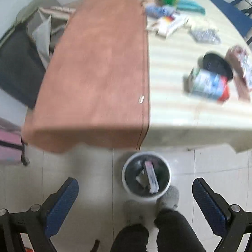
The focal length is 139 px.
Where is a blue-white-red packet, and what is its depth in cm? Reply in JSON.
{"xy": [208, 85], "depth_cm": 22.7}
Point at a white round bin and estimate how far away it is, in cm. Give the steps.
Position in the image: (129, 188)
Edge pixels: (121, 179), (171, 174)
Span in the image = √((171 − 121)² + (179 − 174)²) = 50 px
Real span ≈ 24.0 cm
Distance from the camera = focal length × real span ÷ span in the image = 139 × 24.0 ÷ 50 = 66.7 cm
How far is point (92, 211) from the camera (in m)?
0.827
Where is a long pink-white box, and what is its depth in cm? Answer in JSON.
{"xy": [152, 177], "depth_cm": 70.3}
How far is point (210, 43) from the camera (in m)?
0.291
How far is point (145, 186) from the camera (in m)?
0.770
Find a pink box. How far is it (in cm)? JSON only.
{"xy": [244, 70], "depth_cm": 24.7}
